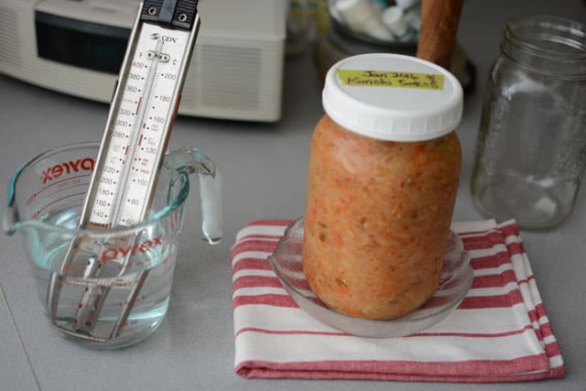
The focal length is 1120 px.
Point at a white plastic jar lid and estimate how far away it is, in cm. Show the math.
Position in the image: (392, 97)
Endpoints: (324, 88), (461, 106)
Span in pixels = √((461 − 324)² + (106 − 88)²) = 138 px
Physical span ≈ 8.7 cm
Depth = focal length × physical span ÷ span in pixels = 1120 × 8.7 ÷ 138 = 70.6 cm
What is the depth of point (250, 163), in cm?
98.8
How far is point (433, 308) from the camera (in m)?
0.782
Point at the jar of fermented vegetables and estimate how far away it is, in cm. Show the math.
Position in the image: (381, 185)
Endpoints: (364, 317), (397, 55)
Span in pixels = √((397 − 364)² + (317 − 55)²) = 264 px
Physical span ≈ 17.0 cm
Depth = focal length × physical span ÷ span in pixels = 1120 × 17.0 ÷ 264 = 72.1 cm
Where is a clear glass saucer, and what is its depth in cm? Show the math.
Position in the image: (365, 326)
Endpoints: (277, 276), (462, 298)
Span in pixels = √((462 − 277)² + (298 − 276)²) = 186 px
Physical span ≈ 13.1 cm
Depth = focal length × physical span ÷ span in pixels = 1120 × 13.1 ÷ 186 = 78.9 cm
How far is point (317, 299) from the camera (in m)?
0.789
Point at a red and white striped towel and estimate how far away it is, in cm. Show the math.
Position in the image: (427, 354)
Endpoints: (234, 319), (550, 327)
Span in pixels = √((550 − 234)² + (327 − 319)²) = 316 px
Physical span ≈ 21.7 cm
Depth = focal length × physical span ÷ span in pixels = 1120 × 21.7 ÷ 316 = 76.9 cm
